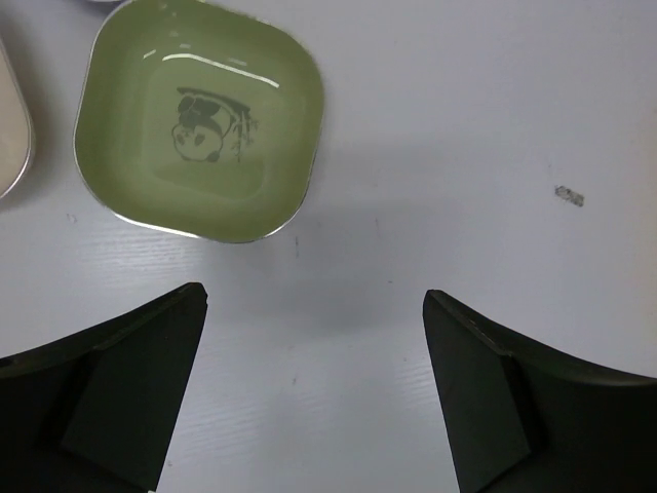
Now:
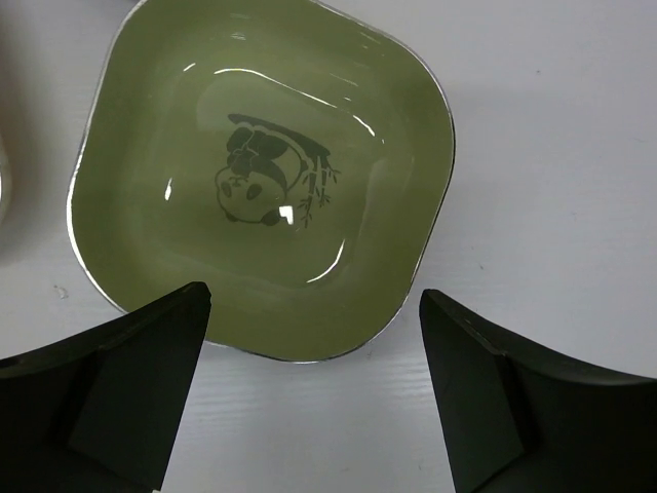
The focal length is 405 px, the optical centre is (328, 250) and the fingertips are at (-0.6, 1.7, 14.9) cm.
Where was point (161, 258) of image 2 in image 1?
[142, 187]
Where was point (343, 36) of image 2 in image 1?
[244, 28]
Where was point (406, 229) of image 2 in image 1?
[303, 152]
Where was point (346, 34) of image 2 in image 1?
[246, 26]
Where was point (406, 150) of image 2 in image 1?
[299, 101]
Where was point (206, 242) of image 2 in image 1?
[170, 176]
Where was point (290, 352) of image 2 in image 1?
[241, 237]
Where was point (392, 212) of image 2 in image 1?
[296, 144]
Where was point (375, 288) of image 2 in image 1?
[288, 193]
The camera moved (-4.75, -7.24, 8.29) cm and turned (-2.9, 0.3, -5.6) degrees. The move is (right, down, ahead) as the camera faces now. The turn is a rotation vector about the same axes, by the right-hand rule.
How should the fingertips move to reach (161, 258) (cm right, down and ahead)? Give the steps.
In image 1: (142, 187)
Lens distortion: small
With the camera's turn undone = (142, 187) rotated by (2.9, -0.3, 5.6) degrees = (146, 147)
Disparity in y = 147 - 258 = -111 px
Pixels from centre = 147 - 250 = -103 px
Depth = (focal length * move down - pixels from centre * move ahead) / disparity = (405 * (-7.24) - (-103) * 8.29) / (-111) = (-2932.2 - (-853.87)) / (-111) = -2078.33 / (-111) = 18.7 cm
Right of the camera = (x - centre x) * depth / focal length = (161 - 328) * 18.7 / 405 = -7.7 cm
Down from the camera = (y - centre y) * depth / focal length = (258 - 250) * 18.7 / 405 = 0.4 cm
From the fingertips = (right, down, depth) - fingertips = (-7.7, 0.4, 18.7) - (-0.6, 1.7, 14.9) = (-7.1, -1.3, 3.8) cm
If I closed now, would that point be between the fingertips? no
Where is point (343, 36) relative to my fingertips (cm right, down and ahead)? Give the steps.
In image 1: (244, 28)
Lens distortion: small
With the camera's turn undone = (244, 28) rotated by (2.9, -0.3, 5.6) degrees = (263, -7)
Disparity in x = 263 - 343 = -80 px
Pixels from centre = 263 - 328 = -65 px
Depth = (focal length * move right - pixels from centre * move ahead) / disparity = (405 * (-4.75) - (-65) * 8.29) / (-80) = (-1923.75 - (-538.85)) / (-80) = -1384.9 / (-80) = 17.3 cm
Right of the camera = (x - centre x) * depth / focal length = (343 - 328) * 17.3 / 405 = 0.6 cm
Down from the camera = (y - centre y) * depth / focal length = (36 - 250) * 17.3 / 405 = -9.1 cm
From the fingertips = (right, down, depth) - fingertips = (0.6, -9.1, 17.3) - (-0.6, 1.7, 14.9) = (1.2, -10.8, 2.4) cm
If I closed now, would that point be between the fingertips? no
